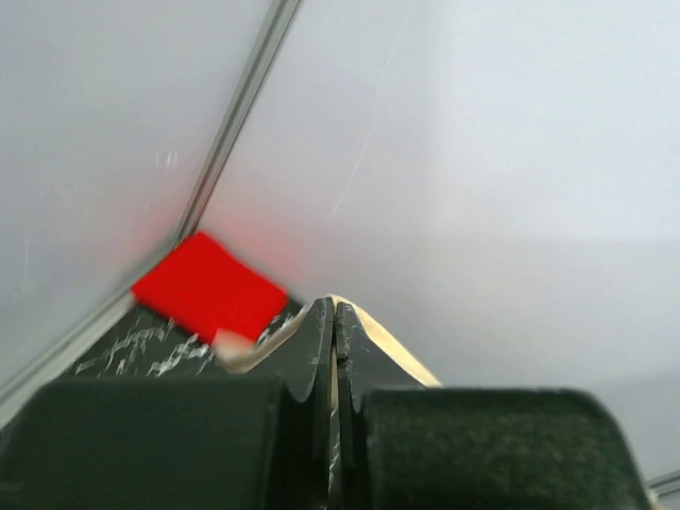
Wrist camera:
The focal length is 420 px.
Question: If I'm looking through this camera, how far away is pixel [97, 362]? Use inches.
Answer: 24.2 in

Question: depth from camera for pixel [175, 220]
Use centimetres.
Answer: 80.7 cm

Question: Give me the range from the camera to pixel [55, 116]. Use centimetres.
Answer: 34.9 cm

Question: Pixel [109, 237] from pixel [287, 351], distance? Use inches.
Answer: 22.9 in

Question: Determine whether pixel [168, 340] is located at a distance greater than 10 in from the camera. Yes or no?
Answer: Yes

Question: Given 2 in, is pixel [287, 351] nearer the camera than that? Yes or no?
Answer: No

